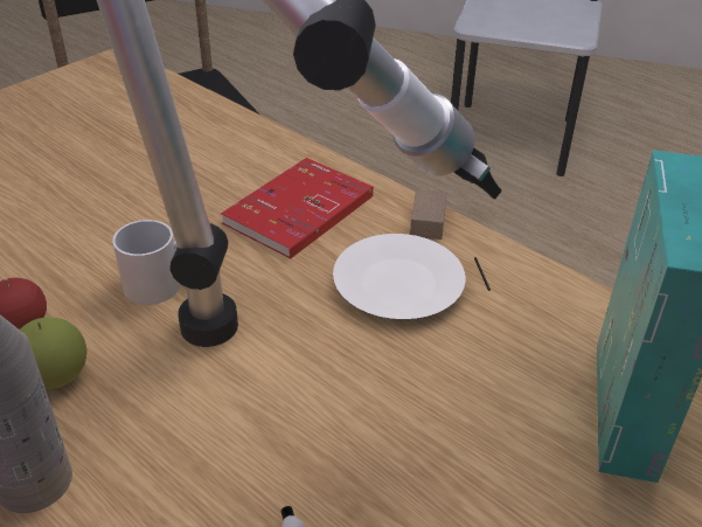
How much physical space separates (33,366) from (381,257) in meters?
0.52

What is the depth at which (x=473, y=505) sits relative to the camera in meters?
0.83

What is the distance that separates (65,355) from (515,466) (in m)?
0.51

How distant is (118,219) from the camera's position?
47.19 inches

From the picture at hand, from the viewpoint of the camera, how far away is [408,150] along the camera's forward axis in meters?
0.72

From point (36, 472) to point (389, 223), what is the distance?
1.990 ft

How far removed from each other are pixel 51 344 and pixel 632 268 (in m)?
0.63

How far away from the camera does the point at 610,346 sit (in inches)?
35.61

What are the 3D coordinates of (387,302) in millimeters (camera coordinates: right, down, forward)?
(47, 50, 1058)

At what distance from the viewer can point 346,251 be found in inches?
43.93

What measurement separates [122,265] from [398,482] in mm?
444

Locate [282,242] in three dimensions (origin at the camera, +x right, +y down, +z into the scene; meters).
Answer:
(-0.096, -0.029, 1.130)

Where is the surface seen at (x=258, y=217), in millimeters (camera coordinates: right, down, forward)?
(-134, -66, 1174)

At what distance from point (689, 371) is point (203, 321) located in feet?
1.79

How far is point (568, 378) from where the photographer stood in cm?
96.4

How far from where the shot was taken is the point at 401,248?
1.14 metres

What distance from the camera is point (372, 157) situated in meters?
2.79

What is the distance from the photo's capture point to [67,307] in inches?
41.28

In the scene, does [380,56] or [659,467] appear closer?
[380,56]
